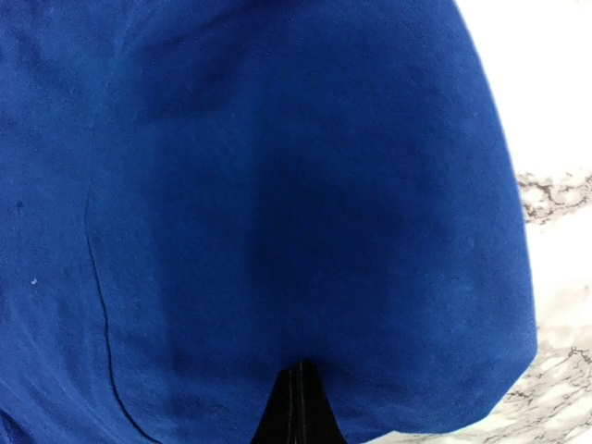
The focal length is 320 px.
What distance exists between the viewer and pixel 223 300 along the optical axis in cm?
8.9

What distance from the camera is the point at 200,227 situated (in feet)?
0.28

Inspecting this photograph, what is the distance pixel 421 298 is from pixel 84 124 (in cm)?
11.2

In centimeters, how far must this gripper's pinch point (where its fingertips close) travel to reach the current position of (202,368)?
3.0

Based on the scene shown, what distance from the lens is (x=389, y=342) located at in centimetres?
8.5

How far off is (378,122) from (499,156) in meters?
0.04

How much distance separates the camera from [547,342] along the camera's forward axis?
3.59 inches

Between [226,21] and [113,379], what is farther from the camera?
[113,379]

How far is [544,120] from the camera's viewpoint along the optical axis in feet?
0.24

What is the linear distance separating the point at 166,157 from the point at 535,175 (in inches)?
4.33

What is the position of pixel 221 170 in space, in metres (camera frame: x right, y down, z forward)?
(-0.018, -0.013, 0.082)

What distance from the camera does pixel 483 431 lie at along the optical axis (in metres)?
0.10

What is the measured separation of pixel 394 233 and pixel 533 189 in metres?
0.05

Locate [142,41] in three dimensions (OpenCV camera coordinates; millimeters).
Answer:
(-41, -51, 74)

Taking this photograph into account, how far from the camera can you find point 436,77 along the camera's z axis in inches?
2.81

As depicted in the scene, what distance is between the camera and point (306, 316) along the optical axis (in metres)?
0.09

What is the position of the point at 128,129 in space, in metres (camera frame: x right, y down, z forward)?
(-0.046, -0.026, 0.081)

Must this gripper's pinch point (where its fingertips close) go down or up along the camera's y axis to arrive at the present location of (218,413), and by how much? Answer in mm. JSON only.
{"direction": "down", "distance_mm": 18}

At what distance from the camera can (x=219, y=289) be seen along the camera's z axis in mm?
88

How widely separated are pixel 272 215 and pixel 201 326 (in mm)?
41

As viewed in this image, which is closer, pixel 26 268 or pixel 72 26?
pixel 72 26

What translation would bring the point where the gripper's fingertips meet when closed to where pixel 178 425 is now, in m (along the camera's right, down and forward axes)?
(-0.045, 0.030, 0.010)

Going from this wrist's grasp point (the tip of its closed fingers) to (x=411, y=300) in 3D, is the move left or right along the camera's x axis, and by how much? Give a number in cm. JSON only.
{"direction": "right", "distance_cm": 3.3}

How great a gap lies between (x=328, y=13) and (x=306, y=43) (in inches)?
0.40
